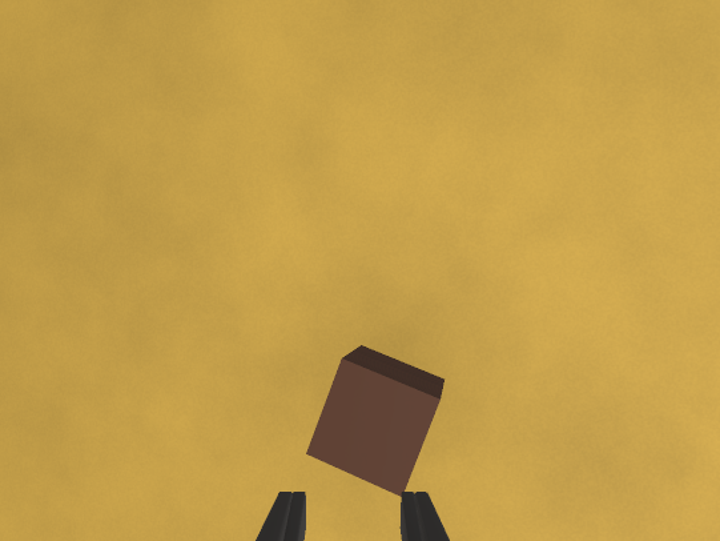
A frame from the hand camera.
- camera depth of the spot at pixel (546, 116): 15.5 centimetres.
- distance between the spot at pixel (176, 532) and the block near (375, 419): 8.8 centimetres.
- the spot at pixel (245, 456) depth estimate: 17.2 centimetres.
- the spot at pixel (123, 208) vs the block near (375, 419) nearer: The block near (375, 419).
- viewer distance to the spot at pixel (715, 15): 14.7 centimetres.
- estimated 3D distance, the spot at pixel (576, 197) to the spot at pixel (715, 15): 5.9 centimetres.
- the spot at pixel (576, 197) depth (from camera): 15.3 centimetres.
